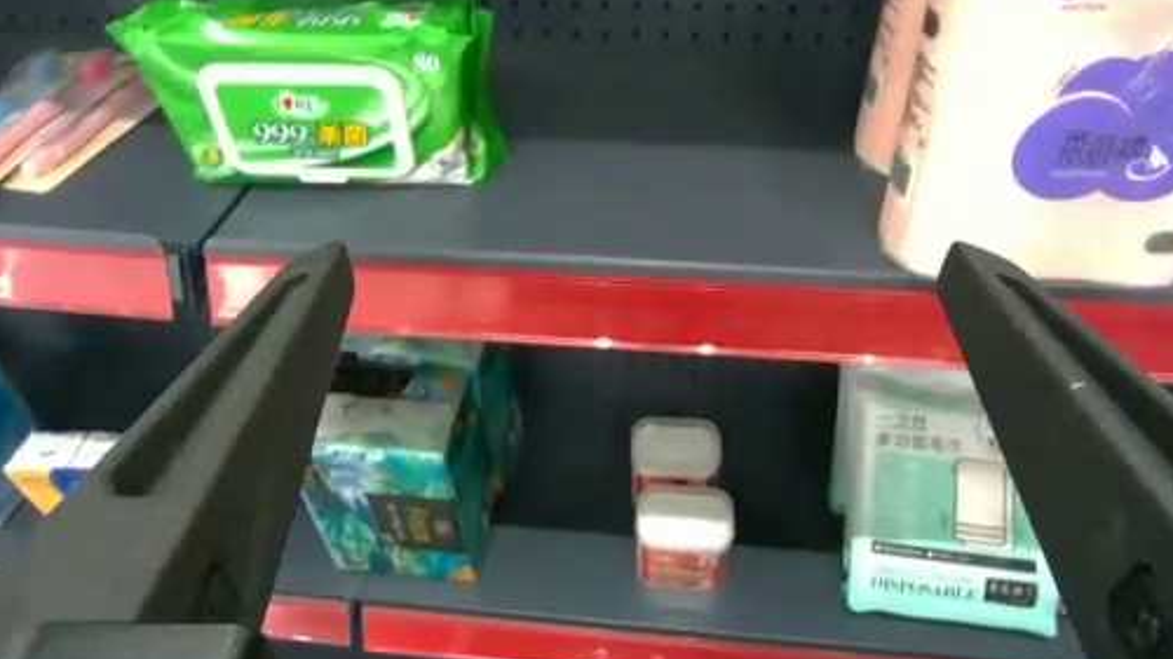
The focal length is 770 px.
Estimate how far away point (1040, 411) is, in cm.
10.4
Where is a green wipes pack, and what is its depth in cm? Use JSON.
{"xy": [320, 87], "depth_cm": 42.6}
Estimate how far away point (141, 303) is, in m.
0.442
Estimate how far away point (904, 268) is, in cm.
40.3
